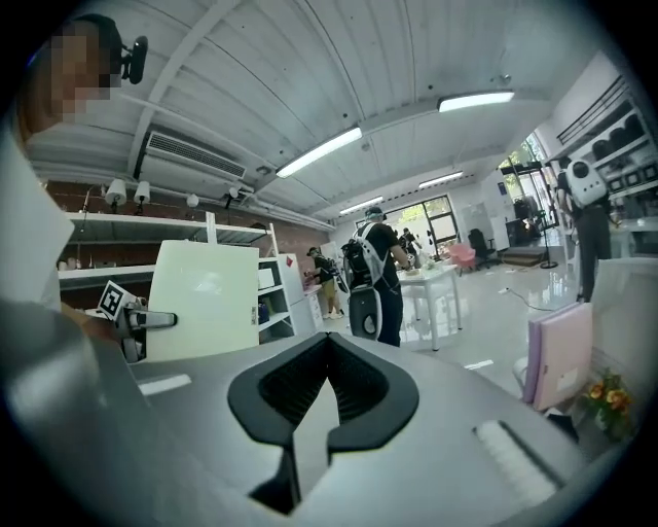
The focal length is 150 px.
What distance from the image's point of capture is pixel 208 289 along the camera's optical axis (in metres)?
0.267

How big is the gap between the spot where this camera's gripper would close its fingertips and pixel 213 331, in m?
0.283

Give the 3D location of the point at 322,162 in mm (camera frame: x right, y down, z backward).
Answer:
(-124, -1649, -2494)

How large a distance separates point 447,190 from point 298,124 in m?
4.821

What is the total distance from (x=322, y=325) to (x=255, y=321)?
117.28 inches

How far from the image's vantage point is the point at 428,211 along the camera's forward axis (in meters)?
4.442

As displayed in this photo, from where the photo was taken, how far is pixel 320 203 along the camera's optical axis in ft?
13.886

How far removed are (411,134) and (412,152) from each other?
0.603m

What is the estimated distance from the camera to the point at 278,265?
231.2 cm

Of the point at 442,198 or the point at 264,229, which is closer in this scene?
the point at 264,229

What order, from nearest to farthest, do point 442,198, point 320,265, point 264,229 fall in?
1. point 264,229
2. point 320,265
3. point 442,198

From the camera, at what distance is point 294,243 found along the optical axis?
13.223ft

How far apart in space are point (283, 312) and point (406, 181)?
13.513ft

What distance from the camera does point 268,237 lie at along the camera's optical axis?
313.9 cm

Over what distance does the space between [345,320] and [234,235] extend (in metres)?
2.533

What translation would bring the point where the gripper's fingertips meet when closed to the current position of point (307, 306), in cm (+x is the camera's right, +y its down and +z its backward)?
(-39.8, 89.0, -273.7)

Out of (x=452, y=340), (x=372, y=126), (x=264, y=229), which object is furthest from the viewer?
(x=264, y=229)

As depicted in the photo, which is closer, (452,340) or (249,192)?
(452,340)

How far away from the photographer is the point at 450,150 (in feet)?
8.183

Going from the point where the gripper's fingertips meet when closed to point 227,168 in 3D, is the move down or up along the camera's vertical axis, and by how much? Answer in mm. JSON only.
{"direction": "up", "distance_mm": 1192}

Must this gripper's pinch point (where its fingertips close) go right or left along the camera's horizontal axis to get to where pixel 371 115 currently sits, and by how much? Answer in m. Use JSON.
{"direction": "right", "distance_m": 0.574}

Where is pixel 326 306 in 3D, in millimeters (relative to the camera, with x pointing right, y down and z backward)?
(-72, 1208, -3659)

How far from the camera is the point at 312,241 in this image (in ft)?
16.080

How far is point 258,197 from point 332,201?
1920 millimetres

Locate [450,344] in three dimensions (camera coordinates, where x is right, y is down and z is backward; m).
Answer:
(1.332, 0.967, -1.320)

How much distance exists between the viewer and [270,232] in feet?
7.641

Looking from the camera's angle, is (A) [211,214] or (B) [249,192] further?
(B) [249,192]
